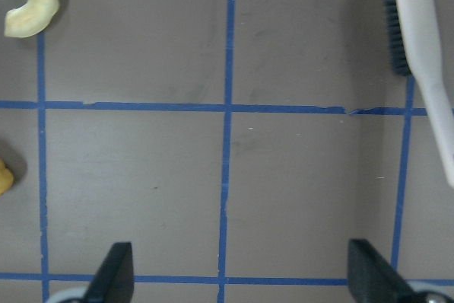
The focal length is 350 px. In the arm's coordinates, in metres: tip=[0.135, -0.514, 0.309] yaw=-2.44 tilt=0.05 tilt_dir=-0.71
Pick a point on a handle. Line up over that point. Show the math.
Handle: at (439, 112)
Spot straight below the gripper: (224, 153)
Gap right in the image ≈ 0.240 m
Gap up in the image ≈ 0.052 m
Image right, in the arm's axes = (cos(yaw), sin(yaw)) = (cos(-2.44), sin(-2.44)) = (-0.764, -0.645)
Image up, in the arm's axes = (-sin(yaw), cos(yaw)) = (0.645, -0.764)
Move = gap right * image right + gap up * image up = 0.240 * (-0.764, -0.645) + 0.052 * (0.645, -0.764) = (-0.150, -0.195) m
Target = tip + move = (0.135, -0.514) + (-0.150, -0.195) = (-0.015, -0.709) m
Distance to move = sqrt((-0.150)^2 + (-0.195)^2) = 0.246 m
Lined up before moving (within 0.02 m)? 0.246 >= 0.02, so no
